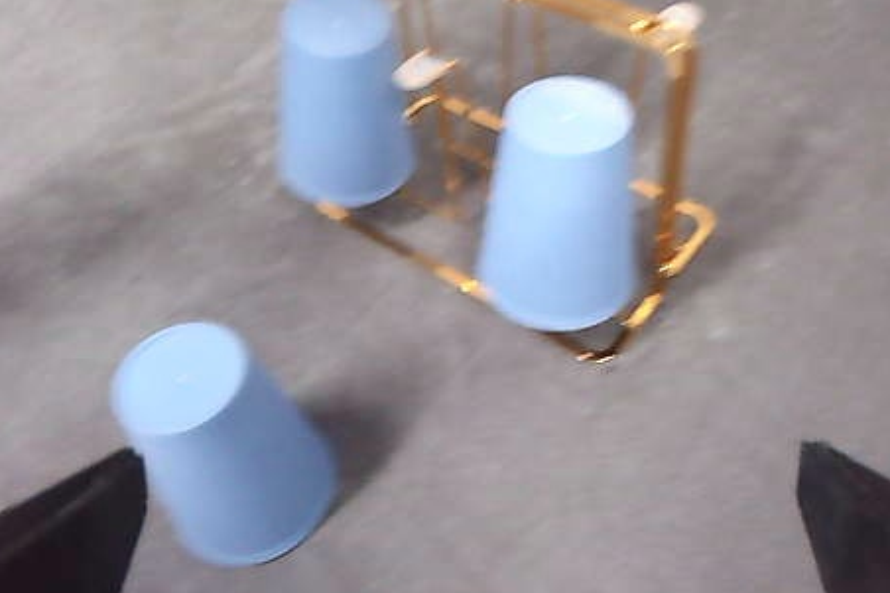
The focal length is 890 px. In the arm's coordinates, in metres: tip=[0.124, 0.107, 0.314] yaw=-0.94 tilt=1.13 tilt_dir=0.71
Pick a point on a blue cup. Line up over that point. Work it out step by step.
Blue cup: pixel (243, 471)
Where the gripper would land: below the image
Offset right in the image ≈ -0.136 m
Offset up in the image ≈ 0.134 m
Image right, in the arm's axes = (cos(yaw), sin(yaw)) = (cos(-0.94), sin(-0.94)) = (0.590, -0.808)
Image up, in the arm's axes = (-sin(yaw), cos(yaw)) = (0.808, 0.590)
Move = offset right * image right + offset up * image up = -0.136 * (0.590, -0.808) + 0.134 * (0.808, 0.590) = (0.028, 0.189) m
Target = tip + move = (0.124, 0.107) + (0.028, 0.189) = (0.152, 0.296) m
Length of the move = sqrt(0.028^2 + 0.189^2) = 0.191 m
Lined up to begin with (within 0.02 m)? 0.191 >= 0.02, so no
